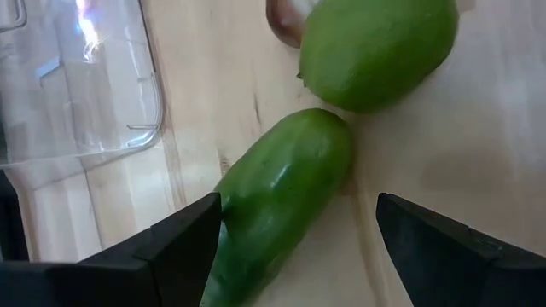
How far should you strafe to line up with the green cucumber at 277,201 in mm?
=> left 9
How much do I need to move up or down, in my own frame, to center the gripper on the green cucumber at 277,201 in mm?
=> up 3
